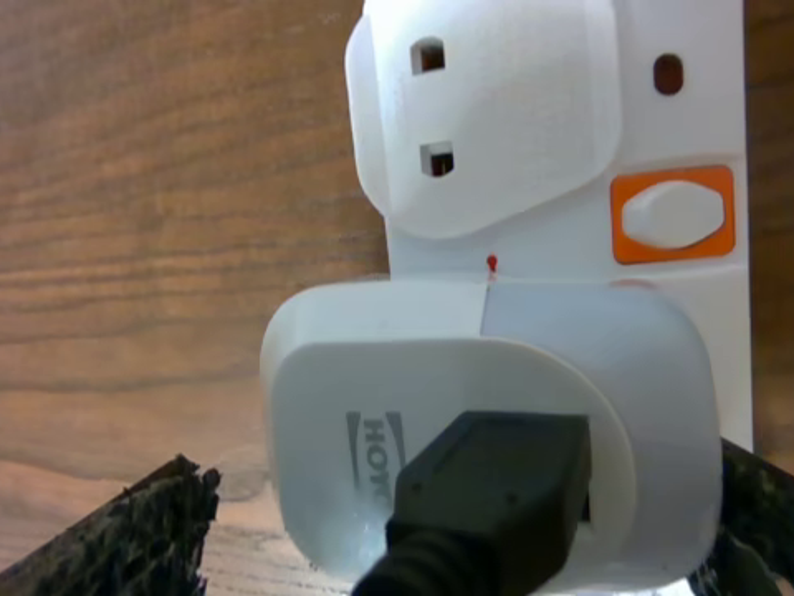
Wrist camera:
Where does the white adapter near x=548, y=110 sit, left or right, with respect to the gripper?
Right.
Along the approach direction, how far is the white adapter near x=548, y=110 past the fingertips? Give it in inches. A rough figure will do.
1 inch.
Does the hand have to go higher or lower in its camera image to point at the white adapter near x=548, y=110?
Up.
